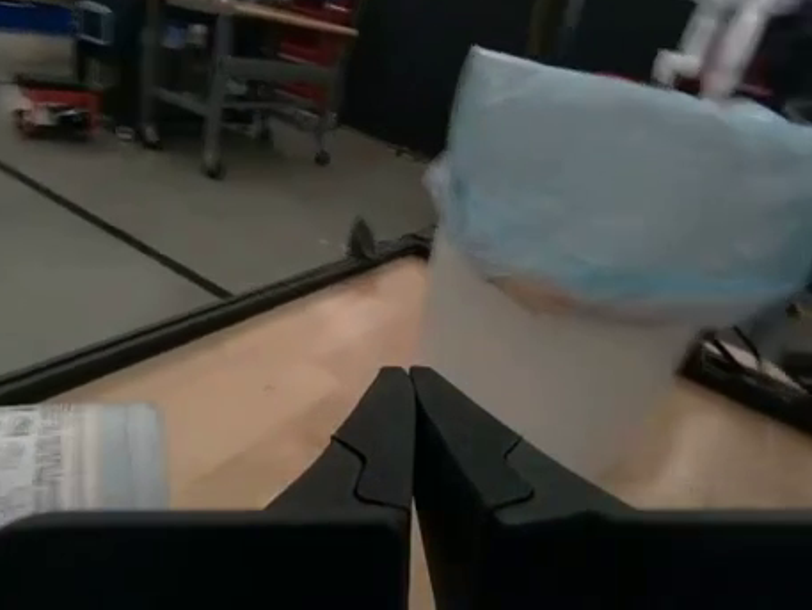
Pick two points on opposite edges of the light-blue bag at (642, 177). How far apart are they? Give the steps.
Physical size ≈ 11.6 cm
Edge pixels: (616, 310), (660, 90)
Size in the image = √((660 - 616)² + (310 - 90)²) = 224 px
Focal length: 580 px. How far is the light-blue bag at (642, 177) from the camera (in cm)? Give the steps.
Depth = focal length · physical size / size in the image = 580 · 11.6 / 224 = 30.0 cm
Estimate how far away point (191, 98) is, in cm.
374.2
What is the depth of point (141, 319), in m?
2.010
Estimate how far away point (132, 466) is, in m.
0.244
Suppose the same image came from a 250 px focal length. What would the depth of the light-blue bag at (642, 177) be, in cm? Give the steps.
Depth = focal length · physical size / size in the image = 250 · 11.6 / 224 = 12.9 cm
